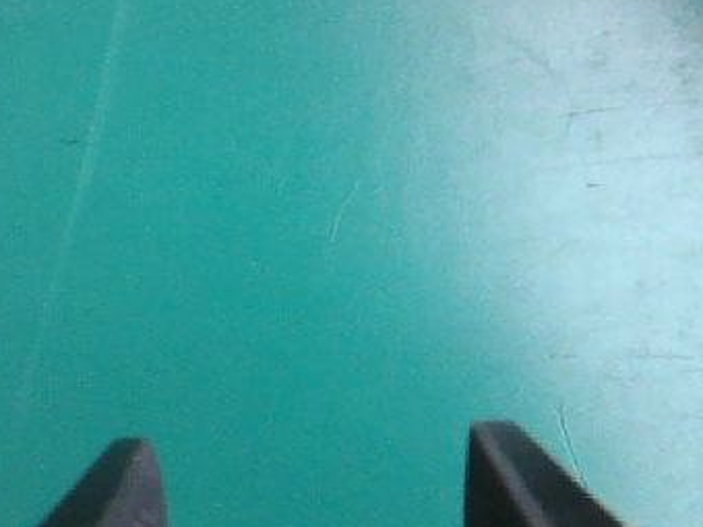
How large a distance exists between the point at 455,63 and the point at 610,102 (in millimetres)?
39

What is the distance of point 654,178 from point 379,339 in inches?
3.07

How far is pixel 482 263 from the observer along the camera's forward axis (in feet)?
0.845

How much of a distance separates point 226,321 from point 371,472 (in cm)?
5.3

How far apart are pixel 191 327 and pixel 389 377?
0.053 metres

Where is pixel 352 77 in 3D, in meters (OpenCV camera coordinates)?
(0.000, -0.048, 0.264)

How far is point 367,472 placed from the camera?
10.15 inches

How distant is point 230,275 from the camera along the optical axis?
265 mm

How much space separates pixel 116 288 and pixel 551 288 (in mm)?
112

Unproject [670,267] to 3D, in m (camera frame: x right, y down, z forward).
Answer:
(0.077, 0.001, 0.252)

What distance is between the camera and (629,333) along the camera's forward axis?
0.253 m

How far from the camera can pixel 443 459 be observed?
25.6 cm

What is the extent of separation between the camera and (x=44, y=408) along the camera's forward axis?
268 mm

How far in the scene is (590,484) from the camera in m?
0.252

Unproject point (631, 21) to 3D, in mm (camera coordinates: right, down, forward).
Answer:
(69, -60, 257)

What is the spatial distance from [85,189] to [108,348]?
43 millimetres

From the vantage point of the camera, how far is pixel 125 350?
0.875 feet

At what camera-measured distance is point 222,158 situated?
267 mm
